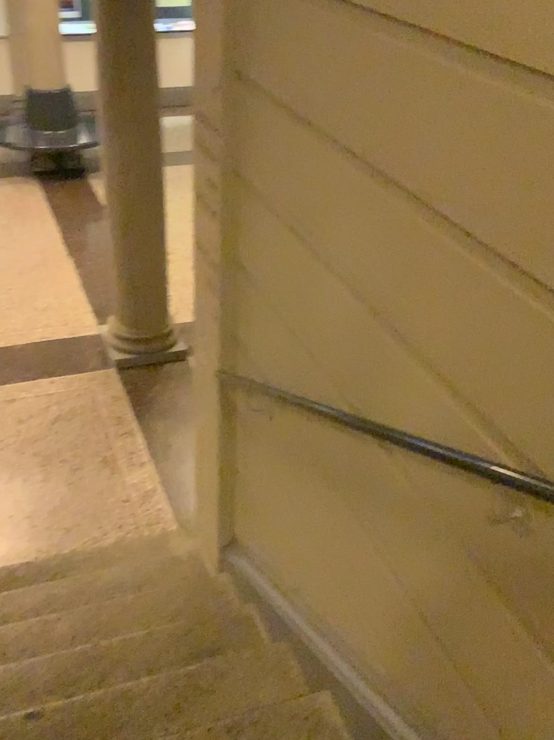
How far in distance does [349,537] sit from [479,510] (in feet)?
2.16

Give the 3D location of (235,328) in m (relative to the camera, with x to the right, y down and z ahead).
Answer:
(-0.14, -0.14, 2.83)

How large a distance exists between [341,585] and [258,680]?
25.5 inches

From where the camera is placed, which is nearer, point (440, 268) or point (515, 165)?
point (515, 165)

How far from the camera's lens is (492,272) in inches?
57.1

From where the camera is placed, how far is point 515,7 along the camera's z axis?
1.29 meters

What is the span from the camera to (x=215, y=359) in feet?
9.96

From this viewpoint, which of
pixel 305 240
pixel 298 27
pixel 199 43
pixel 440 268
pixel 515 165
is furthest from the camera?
pixel 199 43

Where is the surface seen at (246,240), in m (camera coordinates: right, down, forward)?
(-0.09, -0.40, 2.60)

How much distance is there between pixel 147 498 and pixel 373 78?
3.41 meters

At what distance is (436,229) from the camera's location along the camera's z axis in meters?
1.59

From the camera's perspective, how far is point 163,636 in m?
3.15

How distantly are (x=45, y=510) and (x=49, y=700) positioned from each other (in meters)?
1.95

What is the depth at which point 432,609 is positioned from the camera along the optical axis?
6.03ft

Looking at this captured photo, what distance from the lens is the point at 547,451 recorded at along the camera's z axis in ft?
4.54

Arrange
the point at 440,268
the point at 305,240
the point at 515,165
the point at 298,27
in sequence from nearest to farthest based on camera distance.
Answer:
the point at 515,165 < the point at 440,268 < the point at 298,27 < the point at 305,240

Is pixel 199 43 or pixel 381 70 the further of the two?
pixel 199 43

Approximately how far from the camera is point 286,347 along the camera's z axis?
2427 millimetres

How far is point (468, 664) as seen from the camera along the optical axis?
68.0 inches

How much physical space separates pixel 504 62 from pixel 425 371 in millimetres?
623

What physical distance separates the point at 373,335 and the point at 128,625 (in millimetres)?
1916

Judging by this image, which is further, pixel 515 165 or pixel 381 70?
pixel 381 70

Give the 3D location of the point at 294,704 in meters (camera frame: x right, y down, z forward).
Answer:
(0.05, 1.03, 2.57)
